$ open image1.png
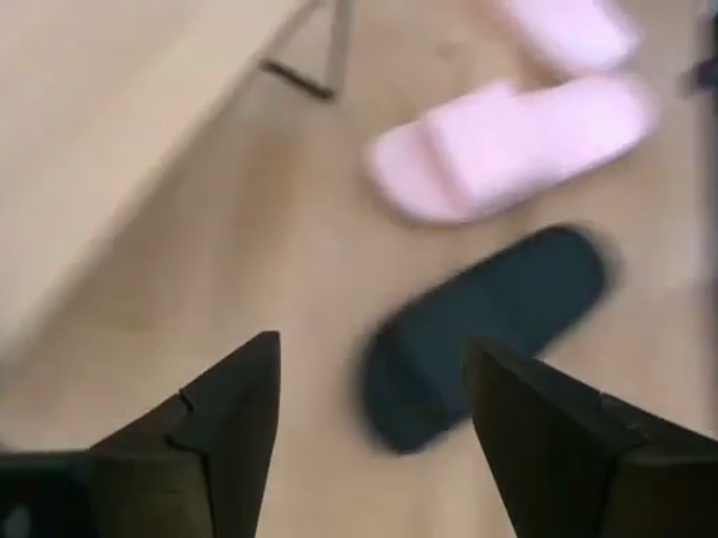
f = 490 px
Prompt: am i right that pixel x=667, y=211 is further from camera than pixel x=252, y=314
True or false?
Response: True

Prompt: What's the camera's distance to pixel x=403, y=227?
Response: 42cm

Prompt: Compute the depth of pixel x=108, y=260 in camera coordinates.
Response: 38cm

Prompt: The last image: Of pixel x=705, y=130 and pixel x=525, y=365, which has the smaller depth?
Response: Pixel x=525, y=365

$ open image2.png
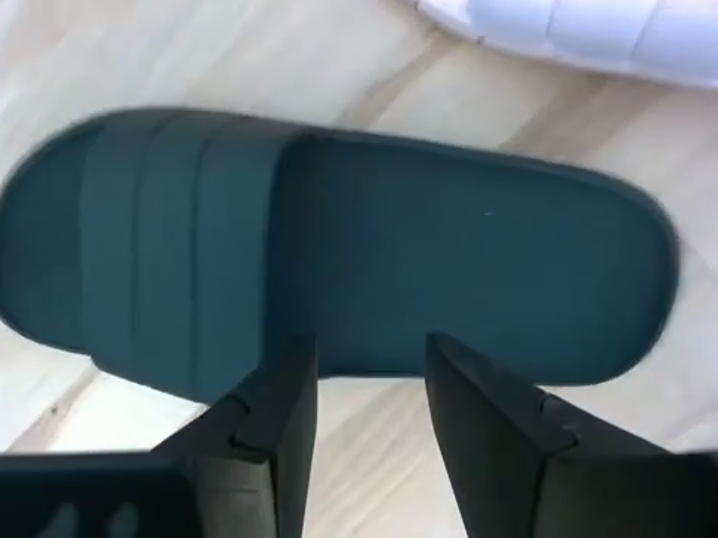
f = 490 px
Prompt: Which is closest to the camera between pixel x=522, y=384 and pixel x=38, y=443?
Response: Pixel x=522, y=384

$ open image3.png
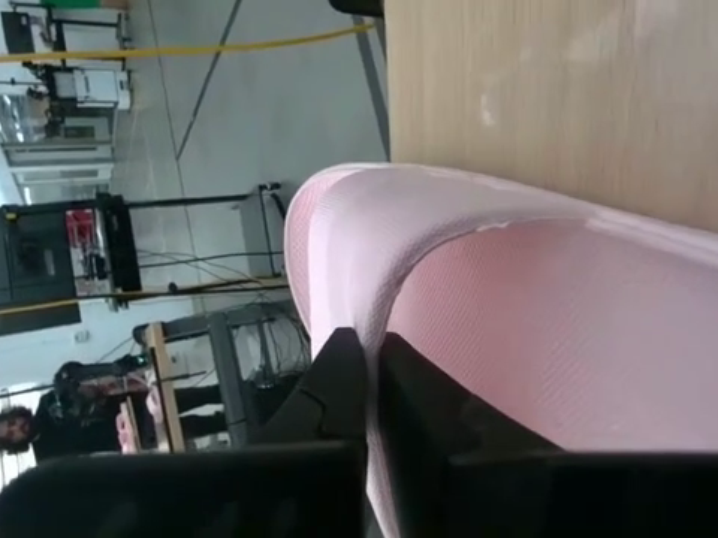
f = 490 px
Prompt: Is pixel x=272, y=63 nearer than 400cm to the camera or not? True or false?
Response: True

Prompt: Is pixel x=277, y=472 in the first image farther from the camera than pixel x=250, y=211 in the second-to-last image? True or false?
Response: True

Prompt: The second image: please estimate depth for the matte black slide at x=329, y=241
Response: 17cm

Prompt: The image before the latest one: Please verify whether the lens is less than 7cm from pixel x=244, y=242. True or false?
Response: False

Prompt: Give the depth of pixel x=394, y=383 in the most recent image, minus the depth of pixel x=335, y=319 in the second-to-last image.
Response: -9cm

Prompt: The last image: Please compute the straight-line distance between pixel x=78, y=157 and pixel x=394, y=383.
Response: 643cm

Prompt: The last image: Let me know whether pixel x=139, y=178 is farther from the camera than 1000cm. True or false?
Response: False

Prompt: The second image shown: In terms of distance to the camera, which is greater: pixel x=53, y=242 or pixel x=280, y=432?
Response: Pixel x=53, y=242

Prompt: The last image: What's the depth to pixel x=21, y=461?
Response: 233cm

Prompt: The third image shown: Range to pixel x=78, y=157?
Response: 545cm

